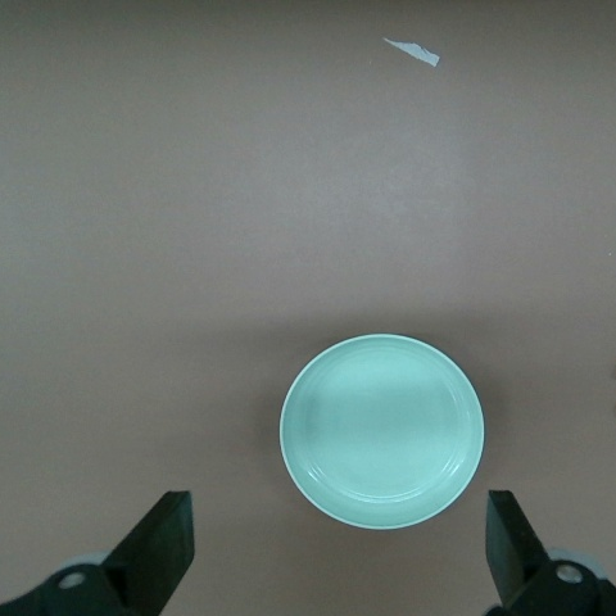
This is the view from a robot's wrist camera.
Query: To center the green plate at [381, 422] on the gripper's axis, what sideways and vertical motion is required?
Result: Go 0.8 inches right and 3.0 inches down.
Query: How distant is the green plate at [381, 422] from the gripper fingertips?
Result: Looks like 13.3 inches.
